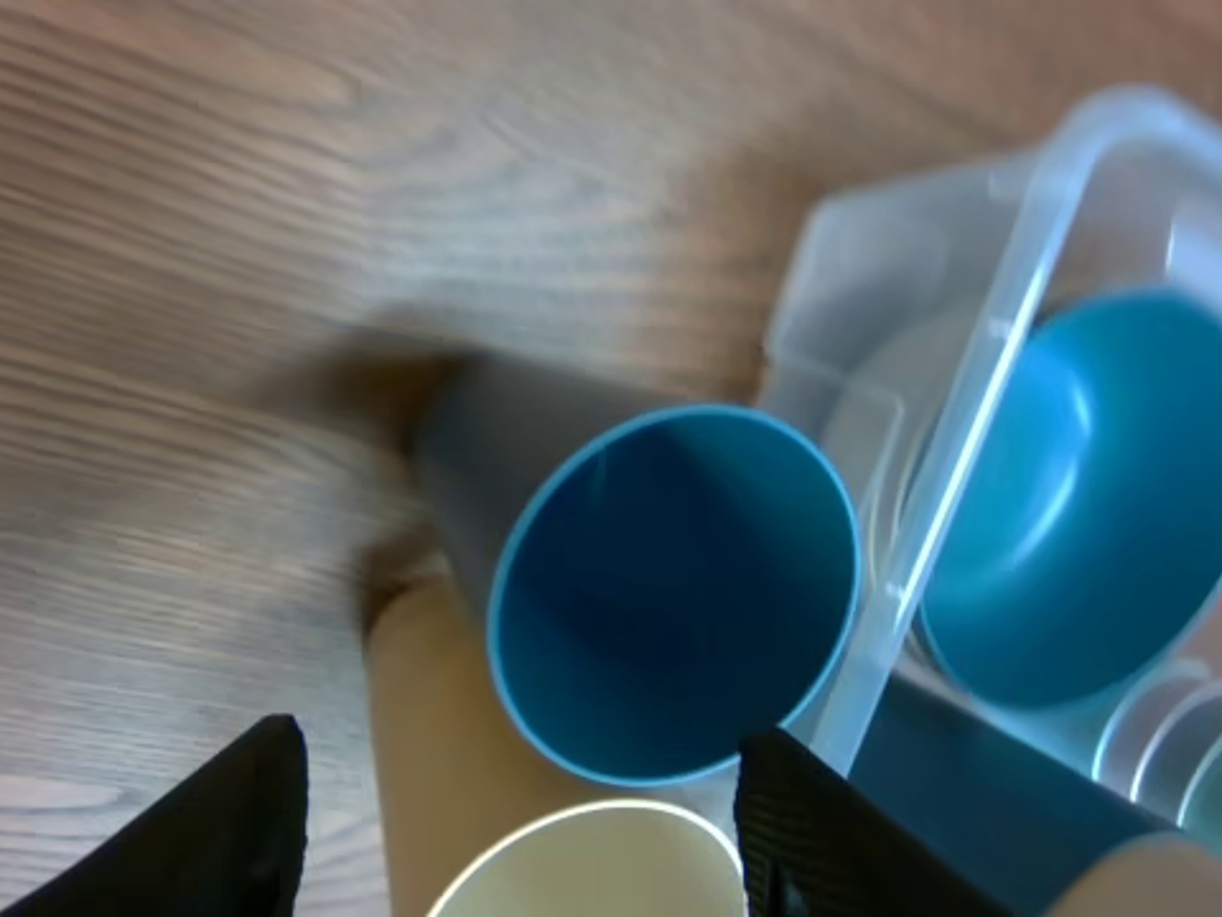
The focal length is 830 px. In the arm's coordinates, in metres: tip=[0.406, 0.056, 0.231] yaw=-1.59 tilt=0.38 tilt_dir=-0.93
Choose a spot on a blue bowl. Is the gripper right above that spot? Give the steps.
Blue bowl: pixel (1103, 513)
Where the gripper would land: (338, 413)
Error right in the picture ≈ 0.333 m
Error up in the picture ≈ -0.051 m
Picture right, in the arm's axes = (cos(yaw), sin(yaw)) = (cos(-1.59), sin(-1.59)) = (-0.019, -1.000)
Picture up, in the arm's axes = (-sin(yaw), cos(yaw)) = (1.000, -0.019)
Move = error right · picture right + error up · picture up = 0.333 · (-0.019, -1.000) + (-0.051) · (1.000, -0.019) = (-0.057, -0.332) m
Target = tip + move = (0.406, 0.056) + (-0.057, -0.332) = (0.349, -0.276) m
Length of the move = √((-0.057)² + (-0.332)²) = 0.337 m
Lined up (within 0.02 m)? 0.337 ≥ 0.02, so no
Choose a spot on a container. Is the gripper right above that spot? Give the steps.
Container: pixel (1144, 202)
Where the gripper would land: (338, 413)
Error right in the picture ≈ 0.250 m
Error up in the picture ≈ 0.078 m
Picture right, in the arm's axes = (cos(yaw), sin(yaw)) = (cos(-1.59), sin(-1.59)) = (-0.019, -1.000)
Picture up, in the arm's axes = (-sin(yaw), cos(yaw)) = (1.000, -0.019)
Move = error right · picture right + error up · picture up = 0.250 · (-0.019, -1.000) + 0.078 · (1.000, -0.019) = (0.073, -0.251) m
Target = tip + move = (0.406, 0.056) + (0.073, -0.251) = (0.479, -0.195) m
Length of the move = √(0.073² + (-0.251)²) = 0.261 m
Lined up (within 0.02 m)? 0.261 ≥ 0.02, so no
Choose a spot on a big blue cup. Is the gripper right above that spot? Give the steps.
Big blue cup: pixel (645, 523)
Where the gripper would land: (338, 413)
Error right in the picture ≈ 0.098 m
Error up in the picture ≈ -0.031 m
Picture right, in the arm's axes = (cos(yaw), sin(yaw)) = (cos(-1.59), sin(-1.59)) = (-0.019, -1.000)
Picture up, in the arm's axes = (-sin(yaw), cos(yaw)) = (1.000, -0.019)
Move = error right · picture right + error up · picture up = 0.098 · (-0.019, -1.000) + (-0.031) · (1.000, -0.019) = (-0.033, -0.097) m
Target = tip + move = (0.406, 0.056) + (-0.033, -0.097) = (0.373, -0.041) m
Length of the move = √((-0.033)² + (-0.097)²) = 0.102 m
Lined up (within 0.02 m)? 0.102 ≥ 0.02, so no
